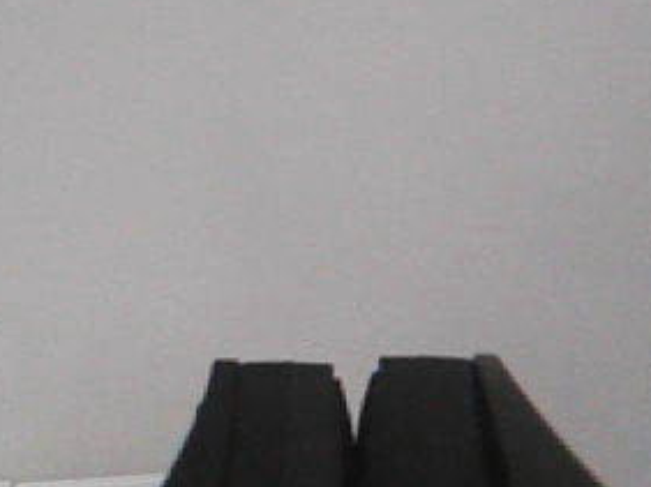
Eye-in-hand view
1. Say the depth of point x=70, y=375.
733 millimetres
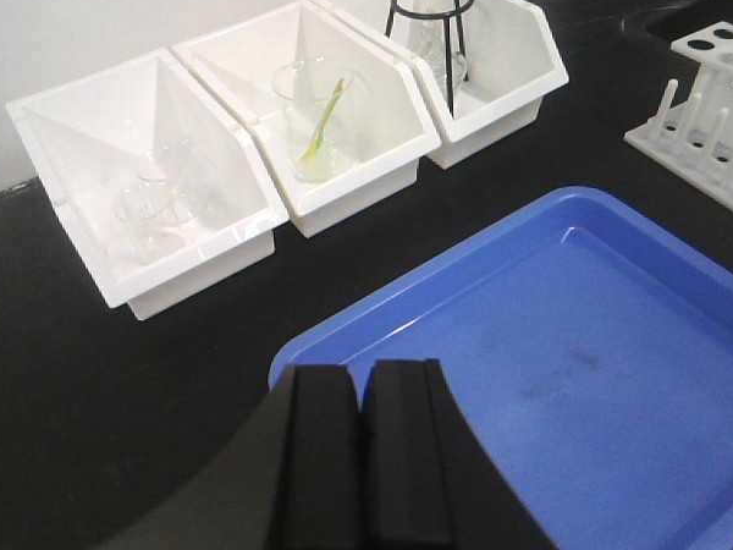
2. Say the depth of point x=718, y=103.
550 millimetres
